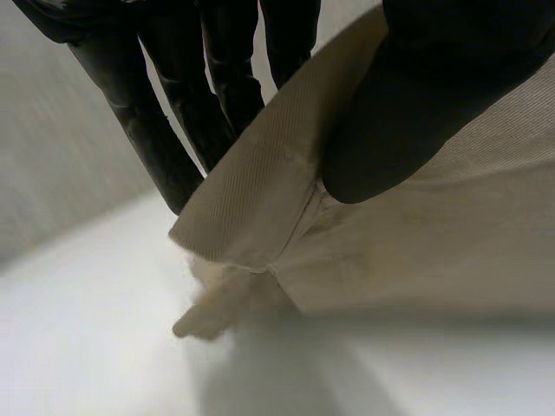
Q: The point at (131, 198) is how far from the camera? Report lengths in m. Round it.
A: The point at (131, 198) is at a depth of 0.70 metres.
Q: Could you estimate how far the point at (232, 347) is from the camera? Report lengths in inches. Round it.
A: From the lens, the point at (232, 347) is about 15 inches away.
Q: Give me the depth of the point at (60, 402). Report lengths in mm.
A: The camera is separated from the point at (60, 402) by 359 millimetres.
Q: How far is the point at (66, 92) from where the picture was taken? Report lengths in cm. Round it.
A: From where the picture was taken, the point at (66, 92) is about 61 centimetres away.
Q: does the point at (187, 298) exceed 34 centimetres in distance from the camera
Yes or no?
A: Yes.
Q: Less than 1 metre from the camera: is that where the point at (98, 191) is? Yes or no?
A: Yes.
